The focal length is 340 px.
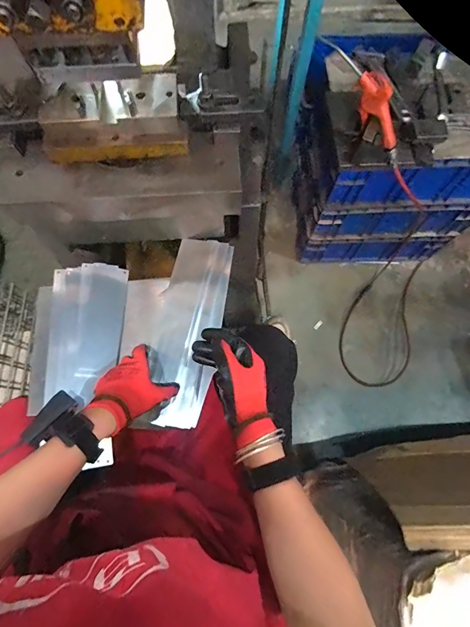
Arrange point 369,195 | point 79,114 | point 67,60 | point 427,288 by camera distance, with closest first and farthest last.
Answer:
point 67,60, point 79,114, point 369,195, point 427,288

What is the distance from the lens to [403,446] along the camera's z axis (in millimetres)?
791

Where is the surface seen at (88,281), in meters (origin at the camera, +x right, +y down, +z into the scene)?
(-0.258, -0.057, 0.603)

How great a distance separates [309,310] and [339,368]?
0.706 ft

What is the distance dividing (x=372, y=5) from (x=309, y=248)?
3.472 ft

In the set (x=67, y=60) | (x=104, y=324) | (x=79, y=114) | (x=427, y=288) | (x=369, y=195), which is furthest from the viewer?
(x=427, y=288)

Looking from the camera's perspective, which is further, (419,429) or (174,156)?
(419,429)

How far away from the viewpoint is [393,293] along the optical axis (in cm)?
117.8

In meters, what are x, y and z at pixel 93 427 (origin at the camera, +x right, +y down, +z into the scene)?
(-0.169, 0.136, 0.408)

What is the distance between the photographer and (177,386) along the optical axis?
1.810 feet

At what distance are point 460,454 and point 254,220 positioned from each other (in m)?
0.663

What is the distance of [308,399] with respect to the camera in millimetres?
1093

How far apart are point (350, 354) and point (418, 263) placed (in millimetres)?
405

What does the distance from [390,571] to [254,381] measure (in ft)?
1.047

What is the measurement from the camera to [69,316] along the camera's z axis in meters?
0.592

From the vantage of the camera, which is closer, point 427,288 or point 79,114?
point 79,114

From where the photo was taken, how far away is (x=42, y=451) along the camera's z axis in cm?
37.9

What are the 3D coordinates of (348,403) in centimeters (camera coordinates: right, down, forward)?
(36.1, 28.5, 108.4)

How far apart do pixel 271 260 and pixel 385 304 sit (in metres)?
0.424

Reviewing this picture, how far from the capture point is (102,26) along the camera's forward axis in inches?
12.42

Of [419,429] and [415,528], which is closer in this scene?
[415,528]

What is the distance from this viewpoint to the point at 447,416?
1.052 meters

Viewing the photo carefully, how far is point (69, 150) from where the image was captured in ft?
1.626
